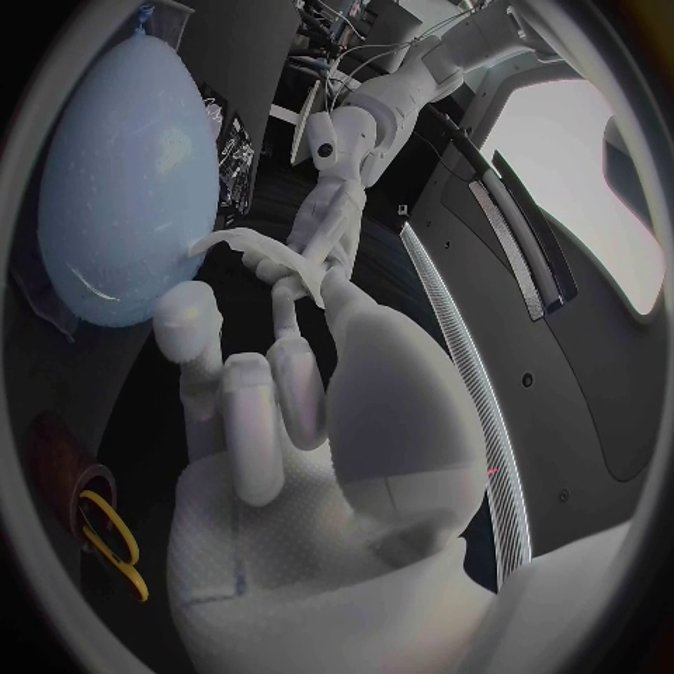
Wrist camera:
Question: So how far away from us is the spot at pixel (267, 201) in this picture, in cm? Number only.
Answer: 133.4

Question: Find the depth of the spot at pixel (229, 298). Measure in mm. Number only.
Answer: 738

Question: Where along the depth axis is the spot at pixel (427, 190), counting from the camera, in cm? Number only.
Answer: 240.9

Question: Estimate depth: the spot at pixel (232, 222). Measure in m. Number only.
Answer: 0.499

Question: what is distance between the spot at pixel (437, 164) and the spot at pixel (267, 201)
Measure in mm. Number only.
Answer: 2633

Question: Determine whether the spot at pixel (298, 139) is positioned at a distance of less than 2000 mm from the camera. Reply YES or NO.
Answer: YES.

